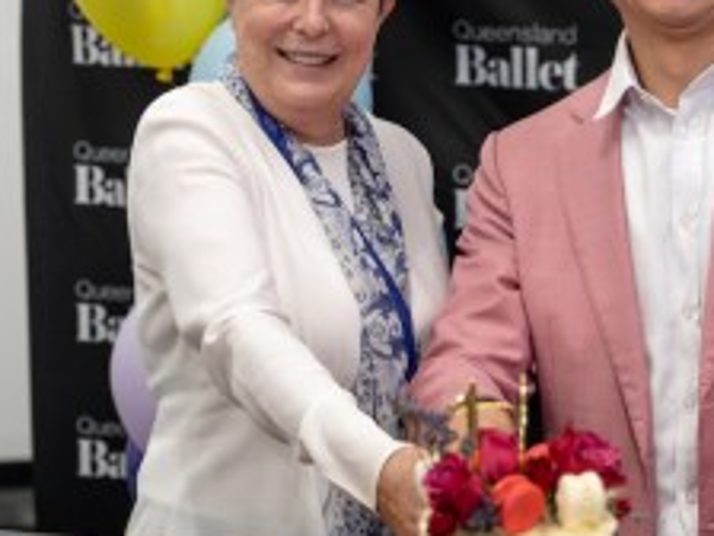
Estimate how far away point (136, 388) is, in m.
3.352
